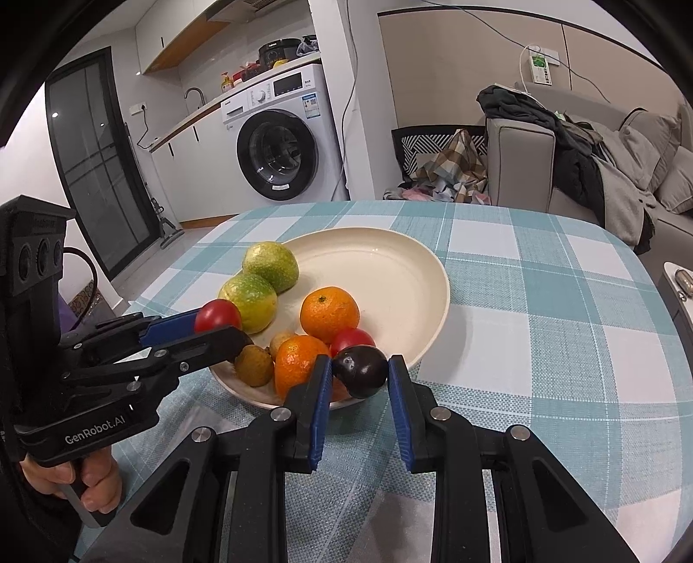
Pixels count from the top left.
What's the depth of pixel (233,198) in this frame, in millimetres? 1450 millimeters.
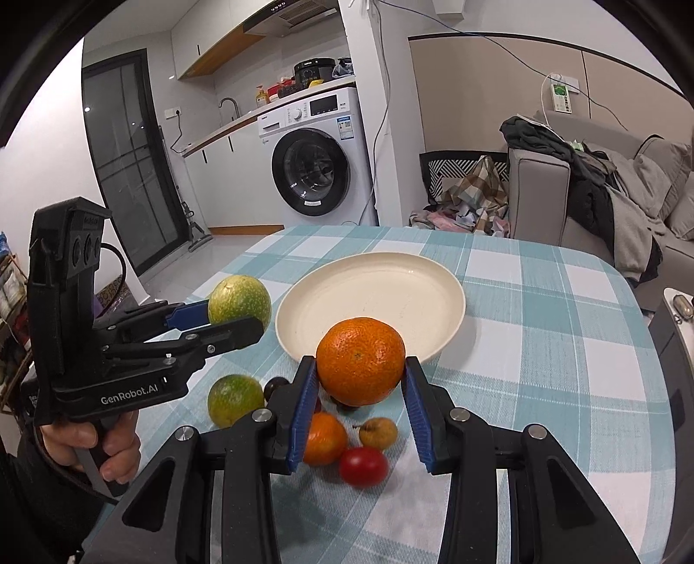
What's the depth of pixel (276,508) in this frame, in millimetres? 139 millimeters.
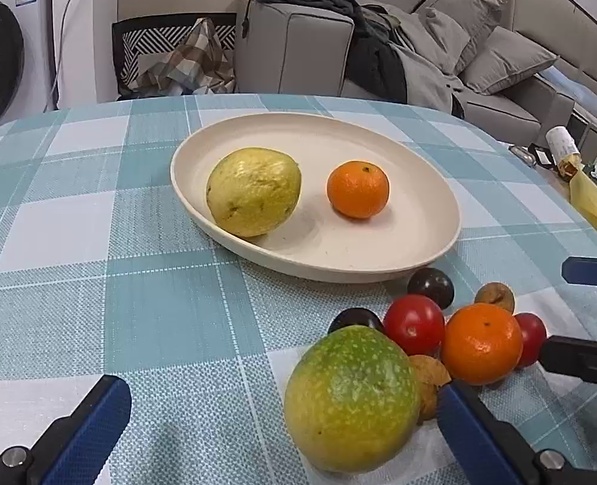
What's the depth of pixel (114,387) in this frame, in millimetres? 93 millimeters.
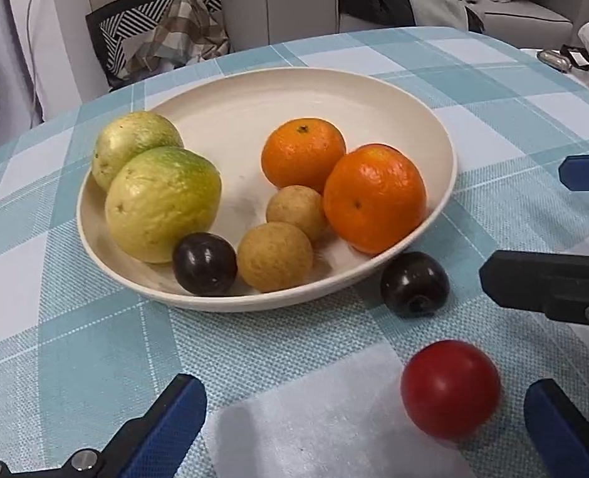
What's the depth of pixel (226,308) in this frame, in millimetres? 129 millimeters.
